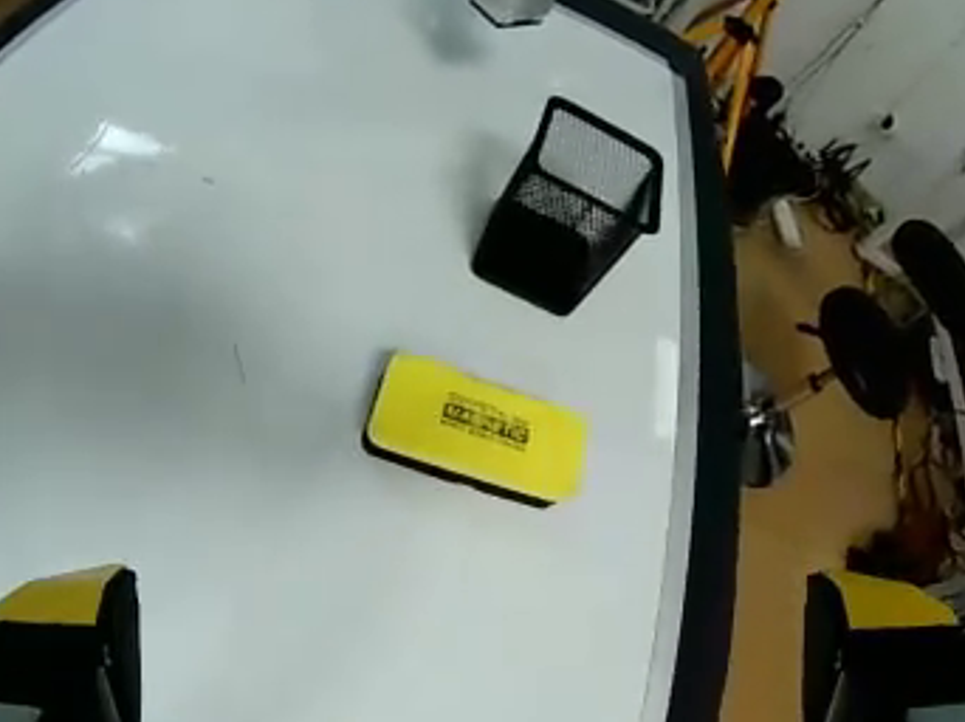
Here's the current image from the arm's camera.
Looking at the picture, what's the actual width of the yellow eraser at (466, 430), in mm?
51 mm
